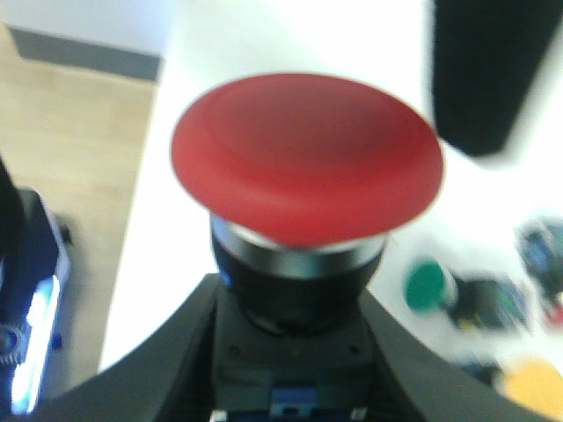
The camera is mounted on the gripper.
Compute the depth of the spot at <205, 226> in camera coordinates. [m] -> Somewhere near 0.296 m.
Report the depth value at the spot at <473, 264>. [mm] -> 324 mm or so.
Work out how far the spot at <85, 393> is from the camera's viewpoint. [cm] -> It's about 6.3 cm away.
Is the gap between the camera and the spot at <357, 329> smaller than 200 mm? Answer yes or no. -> Yes.
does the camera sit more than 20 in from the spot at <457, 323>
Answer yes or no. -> No.
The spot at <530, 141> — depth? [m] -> Around 0.372 m.
